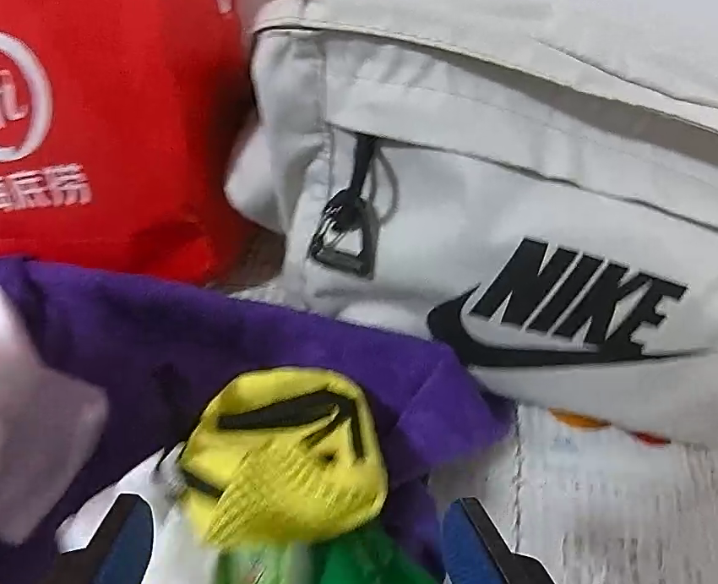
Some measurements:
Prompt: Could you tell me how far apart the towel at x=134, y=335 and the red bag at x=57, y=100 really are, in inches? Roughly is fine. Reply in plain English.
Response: The red bag at x=57, y=100 lies at a distance from the towel at x=134, y=335 of about 6 in.

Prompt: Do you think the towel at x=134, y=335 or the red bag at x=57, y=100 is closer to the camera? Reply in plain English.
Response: In this photo, of the towel at x=134, y=335 and the red bag at x=57, y=100, the one closer to the camera is the red bag.

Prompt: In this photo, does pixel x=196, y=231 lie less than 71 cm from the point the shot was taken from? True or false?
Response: true

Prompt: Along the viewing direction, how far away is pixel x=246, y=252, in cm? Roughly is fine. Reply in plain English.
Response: Pixel x=246, y=252 sits 35 cm from the camera.

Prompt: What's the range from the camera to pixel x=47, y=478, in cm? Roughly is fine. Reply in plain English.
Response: In this image, the depth of pixel x=47, y=478 is roughly 21 cm.

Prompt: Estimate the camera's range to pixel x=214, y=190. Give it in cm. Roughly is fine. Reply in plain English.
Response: The z-distance from the camera to pixel x=214, y=190 is 29 cm.

